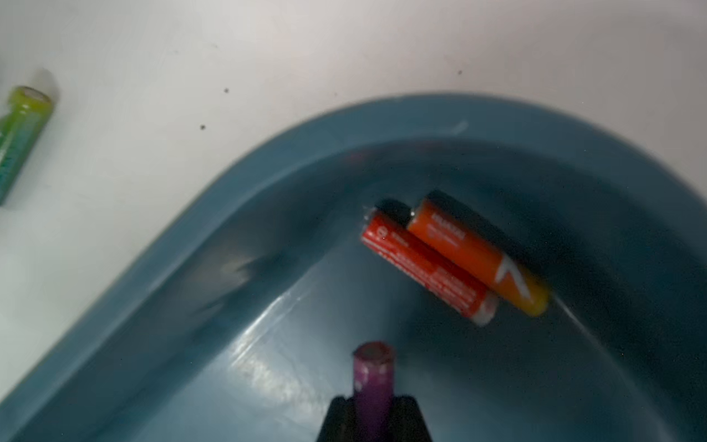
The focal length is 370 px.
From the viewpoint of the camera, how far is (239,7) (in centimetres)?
11.1

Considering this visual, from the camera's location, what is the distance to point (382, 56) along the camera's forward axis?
0.109 metres

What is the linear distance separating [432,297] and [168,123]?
0.319ft

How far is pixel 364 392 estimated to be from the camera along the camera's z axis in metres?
0.089

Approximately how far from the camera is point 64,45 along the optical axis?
119 millimetres

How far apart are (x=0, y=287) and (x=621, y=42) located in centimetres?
21.3

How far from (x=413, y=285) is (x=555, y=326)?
44 millimetres

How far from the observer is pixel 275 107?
11.4 cm

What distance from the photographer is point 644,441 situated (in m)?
0.114

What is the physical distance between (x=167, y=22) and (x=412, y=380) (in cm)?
13.0

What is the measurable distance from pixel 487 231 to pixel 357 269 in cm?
4.1

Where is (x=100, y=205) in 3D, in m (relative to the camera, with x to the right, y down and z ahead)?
(-0.084, -0.005, 0.126)

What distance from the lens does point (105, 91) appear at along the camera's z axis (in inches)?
4.71

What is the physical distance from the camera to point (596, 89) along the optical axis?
4.09 inches

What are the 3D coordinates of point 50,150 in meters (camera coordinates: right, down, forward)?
(-0.100, -0.022, 0.125)

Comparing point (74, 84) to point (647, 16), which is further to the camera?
point (74, 84)

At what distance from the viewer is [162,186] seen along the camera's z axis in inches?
4.79

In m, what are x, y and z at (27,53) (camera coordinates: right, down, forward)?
(-0.105, -0.051, 0.121)

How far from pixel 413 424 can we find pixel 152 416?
0.100 metres
